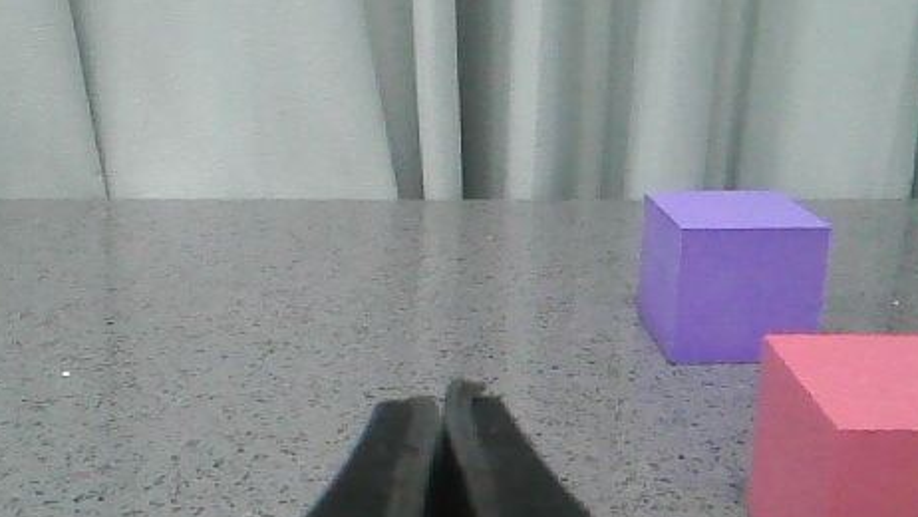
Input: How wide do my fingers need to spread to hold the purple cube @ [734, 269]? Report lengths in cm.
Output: 8.0 cm
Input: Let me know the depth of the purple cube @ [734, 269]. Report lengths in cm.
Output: 39.9 cm
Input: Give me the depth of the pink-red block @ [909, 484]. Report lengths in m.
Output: 0.240 m
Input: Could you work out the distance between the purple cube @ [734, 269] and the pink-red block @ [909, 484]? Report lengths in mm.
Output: 166 mm
